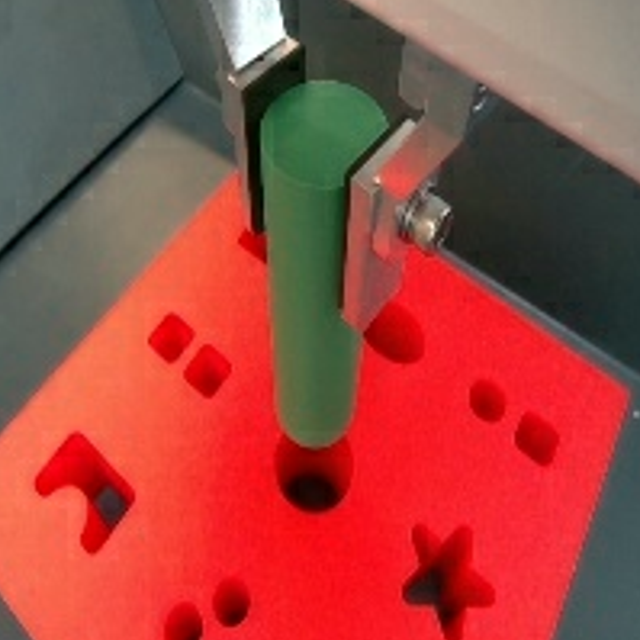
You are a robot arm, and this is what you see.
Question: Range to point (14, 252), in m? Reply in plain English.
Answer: In this image, the depth of point (14, 252) is roughly 0.32 meters.

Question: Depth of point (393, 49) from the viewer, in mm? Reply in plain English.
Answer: The z-distance from the camera to point (393, 49) is 300 millimeters.

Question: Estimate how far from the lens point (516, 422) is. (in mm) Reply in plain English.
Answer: From where the picture was taken, point (516, 422) is about 237 millimeters away.

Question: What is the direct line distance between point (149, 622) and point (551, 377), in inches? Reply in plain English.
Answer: Point (149, 622) and point (551, 377) sit about 8 inches from each other.

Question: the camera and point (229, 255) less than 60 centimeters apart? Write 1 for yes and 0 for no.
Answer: 1

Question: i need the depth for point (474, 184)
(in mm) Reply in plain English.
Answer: The distance between the lens and point (474, 184) is 322 millimeters.

